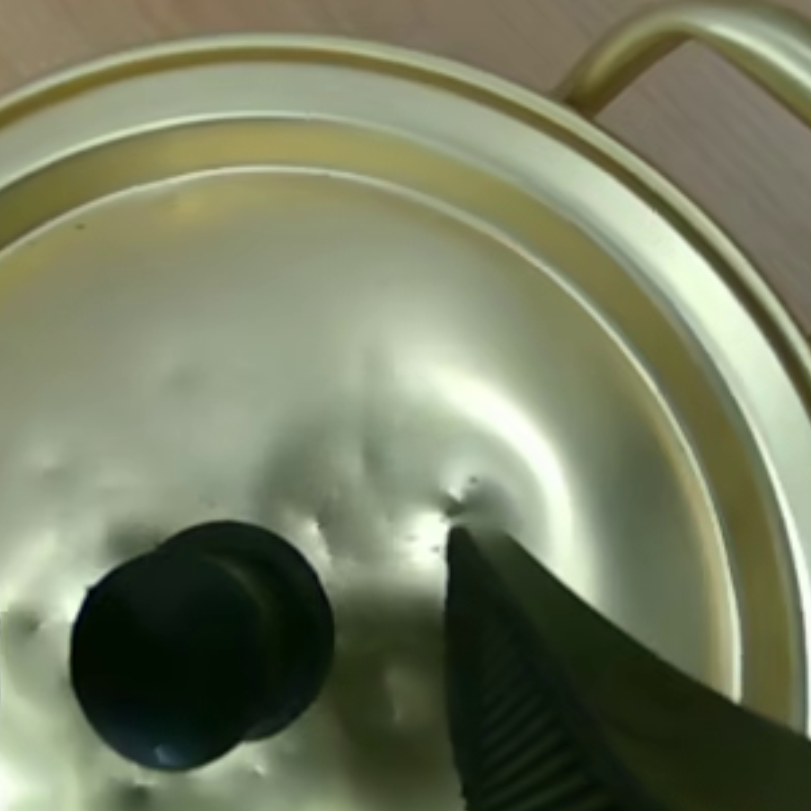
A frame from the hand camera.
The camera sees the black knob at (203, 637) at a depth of 116 millimetres.
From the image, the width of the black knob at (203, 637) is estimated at 33 millimetres.
